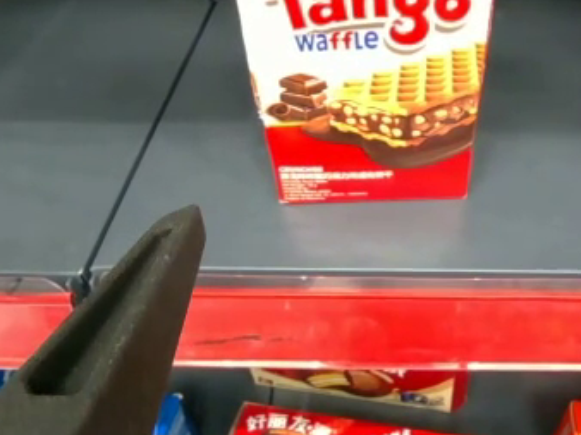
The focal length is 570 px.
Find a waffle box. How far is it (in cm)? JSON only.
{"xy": [363, 6], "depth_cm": 20.5}
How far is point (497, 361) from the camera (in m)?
0.255
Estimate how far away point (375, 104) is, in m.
0.237
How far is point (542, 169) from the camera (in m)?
0.294
